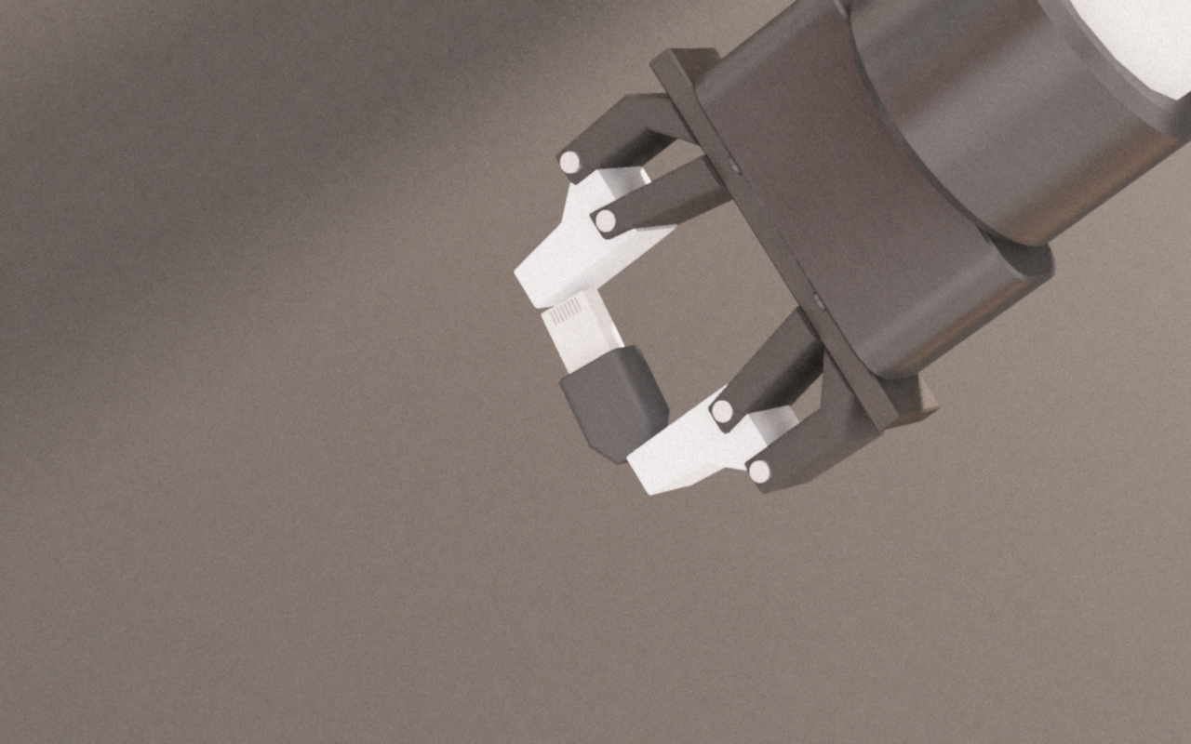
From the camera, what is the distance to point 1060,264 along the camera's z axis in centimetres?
100.4

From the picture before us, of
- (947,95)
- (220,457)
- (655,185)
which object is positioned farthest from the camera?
(220,457)

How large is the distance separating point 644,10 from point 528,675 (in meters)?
0.19

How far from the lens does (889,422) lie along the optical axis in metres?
0.76

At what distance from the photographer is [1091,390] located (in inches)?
39.13

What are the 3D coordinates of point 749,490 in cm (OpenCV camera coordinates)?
(4.1, 3.1, 98.6)

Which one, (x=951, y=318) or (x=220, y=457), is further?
(x=220, y=457)

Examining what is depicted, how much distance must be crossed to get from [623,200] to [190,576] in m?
0.24

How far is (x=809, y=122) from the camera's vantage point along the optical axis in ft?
2.50

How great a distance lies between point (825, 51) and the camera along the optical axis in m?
0.76

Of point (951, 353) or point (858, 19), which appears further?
point (951, 353)

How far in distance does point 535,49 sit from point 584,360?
233 mm

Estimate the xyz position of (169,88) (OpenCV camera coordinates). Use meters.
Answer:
(-0.116, -0.077, 1.018)

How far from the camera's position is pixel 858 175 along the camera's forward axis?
2.490 feet

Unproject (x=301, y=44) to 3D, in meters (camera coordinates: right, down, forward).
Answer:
(-0.081, -0.090, 1.021)

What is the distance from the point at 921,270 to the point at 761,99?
0.05m

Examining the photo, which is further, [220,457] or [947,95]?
[220,457]

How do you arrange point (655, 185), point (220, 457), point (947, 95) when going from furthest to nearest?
point (220, 457) → point (655, 185) → point (947, 95)

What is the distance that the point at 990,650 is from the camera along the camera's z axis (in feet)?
3.19

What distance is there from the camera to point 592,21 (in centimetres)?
102.4

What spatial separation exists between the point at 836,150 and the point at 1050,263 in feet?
0.16

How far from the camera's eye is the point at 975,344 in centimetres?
99.7

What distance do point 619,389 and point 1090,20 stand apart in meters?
0.14
